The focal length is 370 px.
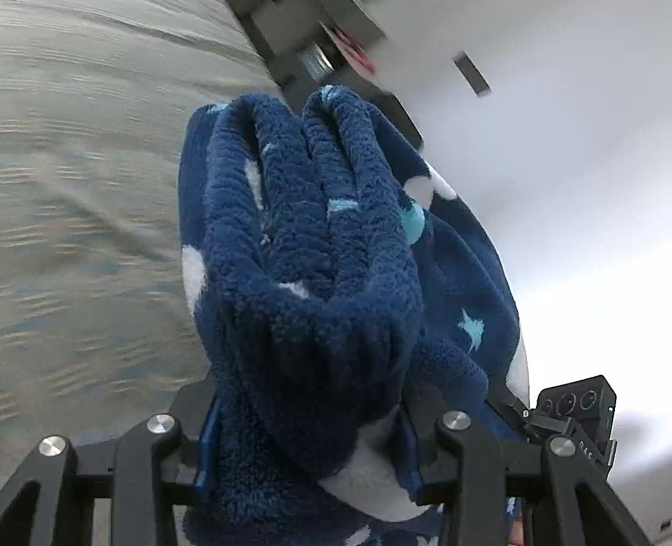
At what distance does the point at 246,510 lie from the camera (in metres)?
0.080

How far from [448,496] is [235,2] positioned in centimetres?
274.1

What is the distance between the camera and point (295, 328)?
75 millimetres

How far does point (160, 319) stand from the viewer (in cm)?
24.0

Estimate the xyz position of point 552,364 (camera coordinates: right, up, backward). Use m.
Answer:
(1.107, -0.466, -1.633)

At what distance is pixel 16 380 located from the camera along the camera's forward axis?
0.142 metres

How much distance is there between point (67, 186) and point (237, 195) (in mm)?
214

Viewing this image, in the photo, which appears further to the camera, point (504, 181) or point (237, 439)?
point (504, 181)

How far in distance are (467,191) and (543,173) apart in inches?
15.70

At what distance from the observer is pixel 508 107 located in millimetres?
1555

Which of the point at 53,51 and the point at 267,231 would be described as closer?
the point at 267,231

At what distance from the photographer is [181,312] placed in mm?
257

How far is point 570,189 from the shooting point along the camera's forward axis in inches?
58.81

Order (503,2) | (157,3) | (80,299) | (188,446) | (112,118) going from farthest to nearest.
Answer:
(503,2) → (157,3) → (112,118) → (80,299) → (188,446)

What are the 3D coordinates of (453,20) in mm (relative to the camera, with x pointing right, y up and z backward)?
(646, 1306, -1556)

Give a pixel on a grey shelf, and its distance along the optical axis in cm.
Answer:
[322, 2], 153.3 cm

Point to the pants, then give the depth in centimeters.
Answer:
(310,263), 8.6 centimeters

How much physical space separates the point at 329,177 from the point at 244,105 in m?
0.037

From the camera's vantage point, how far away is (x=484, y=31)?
1.506m
